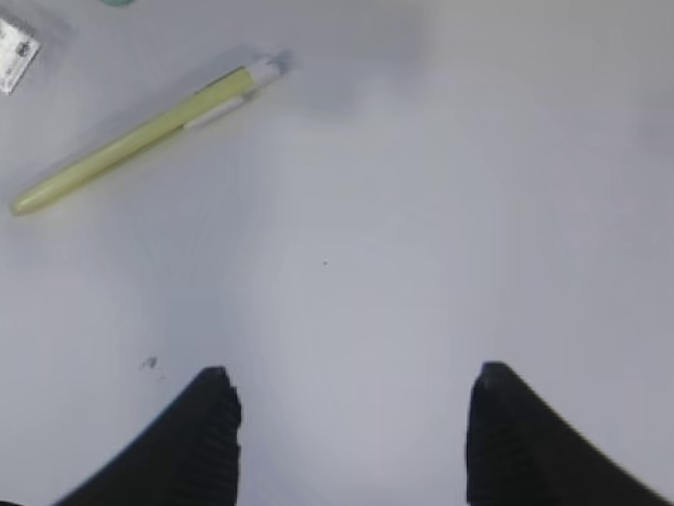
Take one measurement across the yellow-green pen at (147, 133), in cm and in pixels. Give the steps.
Actual span: about 12.8 cm
Edge pixels: (9, 205), (280, 65)
Span in pixels = sqrt((280 - 9)^2 + (205 - 65)^2) = 305 px
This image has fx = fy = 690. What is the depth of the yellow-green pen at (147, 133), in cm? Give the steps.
Distance = focal length * actual span / span in pixels = 690 * 12.8 / 305 = 29.0 cm
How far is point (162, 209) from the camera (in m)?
0.309
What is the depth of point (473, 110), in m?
0.312
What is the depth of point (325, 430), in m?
0.327
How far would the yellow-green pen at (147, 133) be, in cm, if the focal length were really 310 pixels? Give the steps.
Distance = focal length * actual span / span in pixels = 310 * 12.8 / 305 = 13.0 cm
